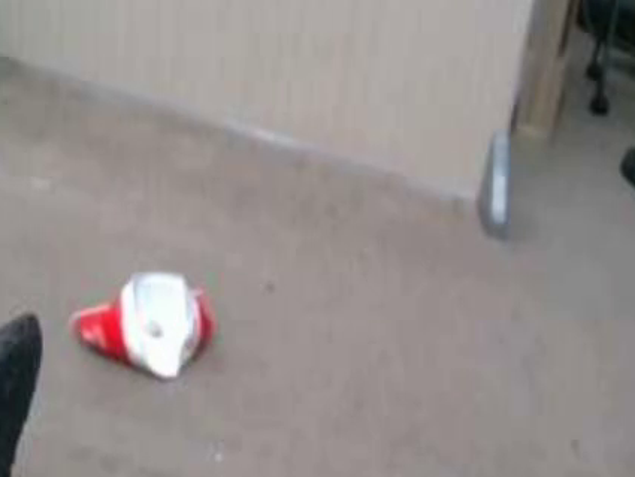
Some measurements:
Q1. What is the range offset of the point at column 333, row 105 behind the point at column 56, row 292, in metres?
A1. The point at column 333, row 105 sits 0.62 metres further back.

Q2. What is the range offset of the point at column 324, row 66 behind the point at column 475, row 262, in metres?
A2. The point at column 324, row 66 sits 0.25 metres further back.

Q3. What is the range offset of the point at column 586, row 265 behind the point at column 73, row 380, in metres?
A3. The point at column 586, row 265 sits 0.59 metres further back.

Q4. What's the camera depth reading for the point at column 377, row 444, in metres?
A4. The camera is 0.79 metres from the point at column 377, row 444.

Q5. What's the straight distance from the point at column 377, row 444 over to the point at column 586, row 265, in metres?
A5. Estimated: 0.72 metres.

